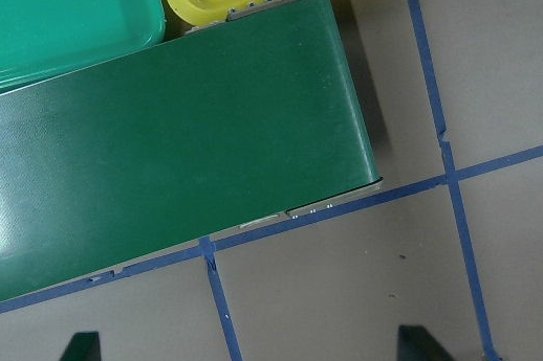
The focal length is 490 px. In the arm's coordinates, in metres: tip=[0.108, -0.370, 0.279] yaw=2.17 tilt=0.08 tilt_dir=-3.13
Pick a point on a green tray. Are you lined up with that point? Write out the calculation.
Green tray: at (7, 6)
Spot straight below the gripper: (214, 226)
Error right in the picture ≈ -0.171 m
Error up in the picture ≈ 0.184 m
Picture right, in the arm's axes = (cos(yaw), sin(yaw)) = (cos(2.17), sin(2.17)) = (-0.564, 0.826)
Picture up, in the arm's axes = (-sin(yaw), cos(yaw)) = (-0.826, -0.564)
Move = error right × picture right + error up × picture up = -0.171 × (-0.564, 0.826) + 0.184 × (-0.826, -0.564) = (-0.056, -0.245) m
Target = tip + move = (0.108, -0.370) + (-0.056, -0.245) = (0.052, -0.615) m
Length of the move = √((-0.056)² + (-0.245)²) = 0.251 m
Lined up (within 0.02 m)? 0.251 ≥ 0.02, so no
